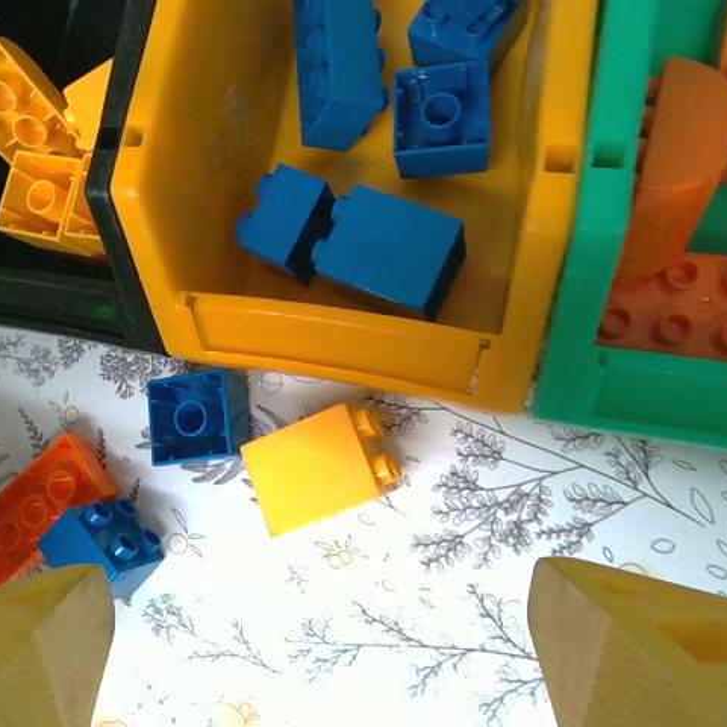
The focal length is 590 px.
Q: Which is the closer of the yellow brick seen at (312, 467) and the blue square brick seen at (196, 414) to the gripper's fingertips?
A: yellow brick
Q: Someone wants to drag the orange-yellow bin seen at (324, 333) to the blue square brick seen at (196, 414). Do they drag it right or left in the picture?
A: left
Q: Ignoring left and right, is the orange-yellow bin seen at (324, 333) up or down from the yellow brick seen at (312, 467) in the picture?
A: up
